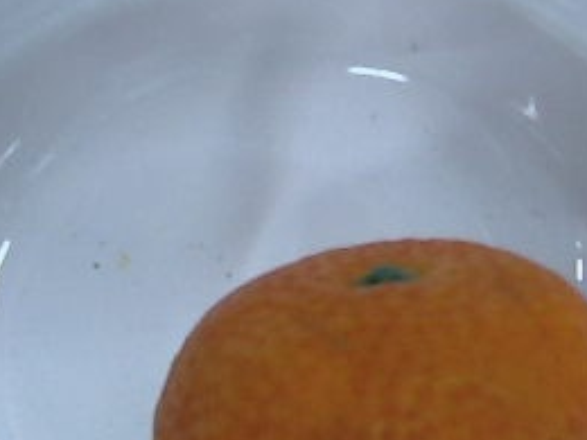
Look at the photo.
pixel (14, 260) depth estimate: 19.1cm
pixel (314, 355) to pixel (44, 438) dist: 9.1cm
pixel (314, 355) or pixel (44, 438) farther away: pixel (44, 438)
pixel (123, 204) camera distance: 19.4cm
